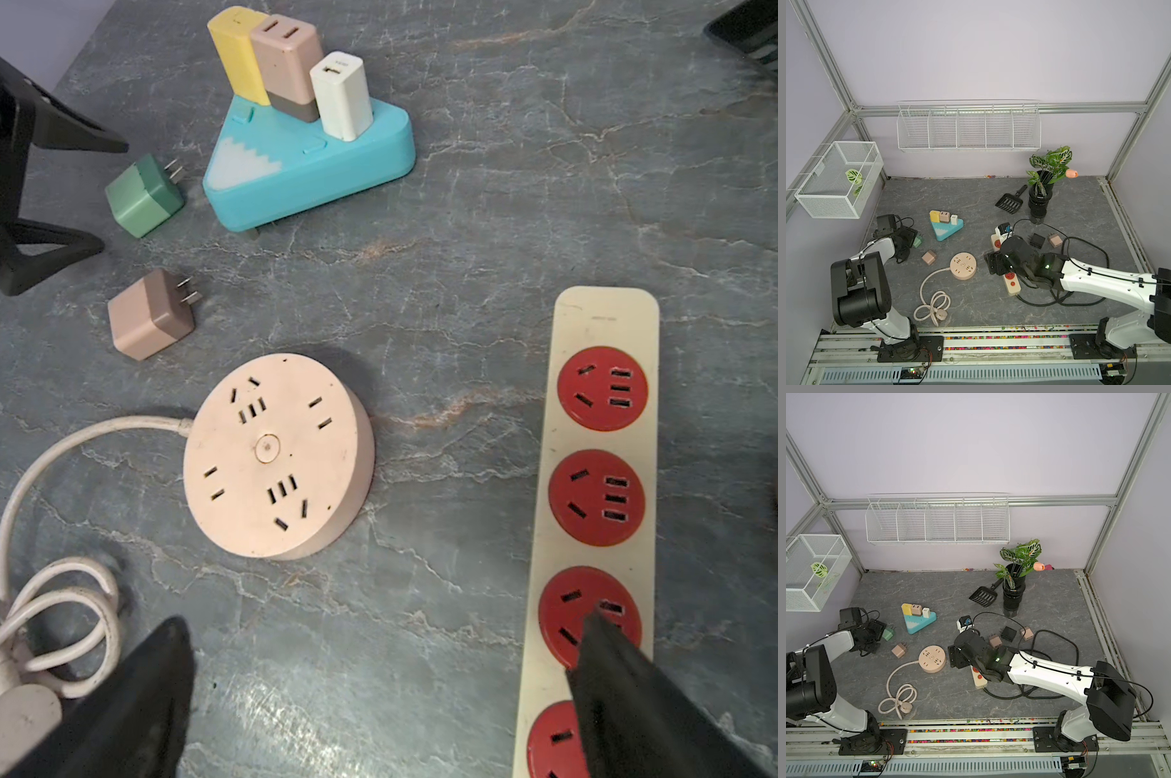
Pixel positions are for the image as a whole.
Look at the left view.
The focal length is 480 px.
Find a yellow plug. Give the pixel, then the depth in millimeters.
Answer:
(235,56), 296 millimeters

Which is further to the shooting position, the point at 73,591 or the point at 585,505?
the point at 73,591

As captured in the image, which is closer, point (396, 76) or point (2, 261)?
point (2, 261)

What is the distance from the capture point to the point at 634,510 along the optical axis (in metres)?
0.198

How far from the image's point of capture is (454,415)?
0.849 feet

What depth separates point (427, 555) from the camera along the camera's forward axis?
241 millimetres

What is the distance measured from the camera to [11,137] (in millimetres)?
242

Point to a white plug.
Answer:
(343, 96)

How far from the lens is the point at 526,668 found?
0.193 meters

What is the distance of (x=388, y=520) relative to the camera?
0.250m

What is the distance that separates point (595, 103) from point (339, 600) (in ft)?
1.022

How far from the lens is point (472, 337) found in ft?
0.887

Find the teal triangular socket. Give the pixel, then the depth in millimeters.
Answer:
(313, 173), 289 millimeters

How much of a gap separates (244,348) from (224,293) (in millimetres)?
44

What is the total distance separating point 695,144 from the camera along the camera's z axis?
0.276 meters

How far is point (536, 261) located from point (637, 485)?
13.0cm

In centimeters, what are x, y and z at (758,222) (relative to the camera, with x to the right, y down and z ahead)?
(19.2, -8.1, 25.3)

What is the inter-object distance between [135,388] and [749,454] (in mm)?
345

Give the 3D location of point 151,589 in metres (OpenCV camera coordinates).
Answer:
(-0.134, 0.105, 0.269)

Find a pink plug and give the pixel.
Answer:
[284,63]

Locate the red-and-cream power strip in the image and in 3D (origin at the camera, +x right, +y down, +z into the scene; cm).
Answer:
(603,313), at (10.0, -3.3, 22.7)

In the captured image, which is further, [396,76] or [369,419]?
[396,76]
